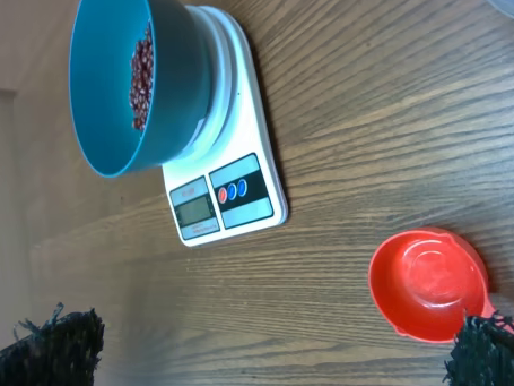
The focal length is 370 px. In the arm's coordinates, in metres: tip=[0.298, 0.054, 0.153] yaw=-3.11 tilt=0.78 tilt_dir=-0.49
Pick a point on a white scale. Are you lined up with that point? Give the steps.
White scale: pixel (225, 195)
Going straight down, the gripper lands at: (451, 249)
Offset right in the image ≈ -0.198 m
Offset up in the image ≈ 0.022 m
Image right, in the arm's axes = (cos(yaw), sin(yaw)) = (cos(-3.11), sin(-3.11)) = (-1.000, -0.032)
Image up, in the arm's axes = (-sin(yaw), cos(yaw)) = (0.032, -1.000)
Move = offset right × image right + offset up × image up = -0.198 × (-1.000, -0.032) + 0.022 × (0.032, -1.000) = (0.199, -0.016) m
New position = tip + move = (0.298, 0.054) + (0.199, -0.016) = (0.497, 0.038) m
Length of the move = √(0.199² + (-0.016)²) = 0.200 m
Lined up (within 0.02 m)? 0.200 ≥ 0.02, so no
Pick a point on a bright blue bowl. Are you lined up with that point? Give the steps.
Bright blue bowl: pixel (122, 149)
Going straight down, the gripper lands at: (451, 249)
Offset right in the image ≈ -0.291 m
Offset up in the image ≈ 0.064 m
Image right, in the arm's axes = (cos(yaw), sin(yaw)) = (cos(-3.11), sin(-3.11)) = (-1.000, -0.032)
Image up, in the arm's axes = (-sin(yaw), cos(yaw)) = (0.032, -1.000)
Move = offset right × image right + offset up × image up = -0.291 × (-1.000, -0.032) + 0.064 × (0.032, -1.000) = (0.293, -0.055) m
New position = tip + move = (0.298, 0.054) + (0.293, -0.055) = (0.591, -0.001) m
Length of the move = √(0.293² + (-0.055)²) = 0.298 m
Lined up (within 0.02 m)? 0.298 ≥ 0.02, so no
